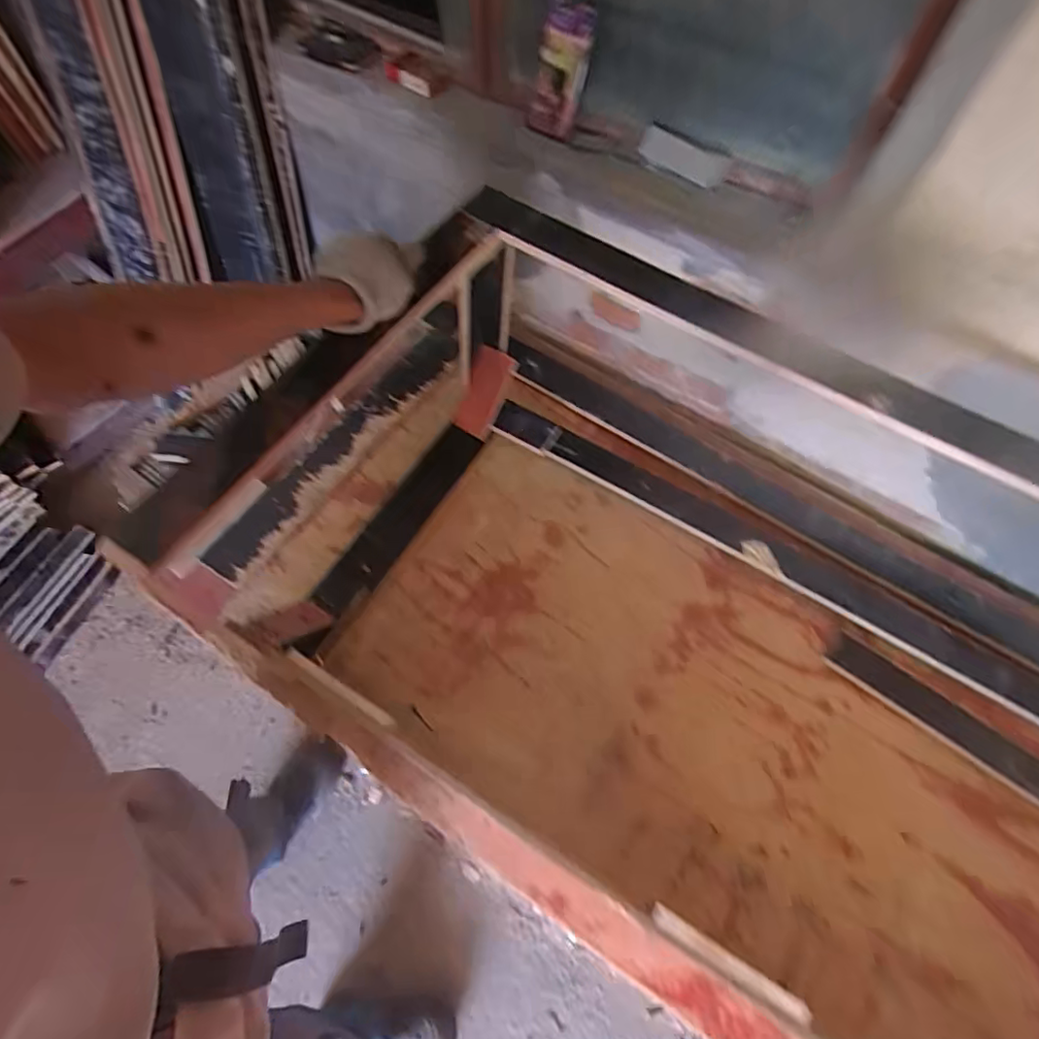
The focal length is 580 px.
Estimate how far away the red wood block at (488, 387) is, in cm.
102.2
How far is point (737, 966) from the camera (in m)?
0.56
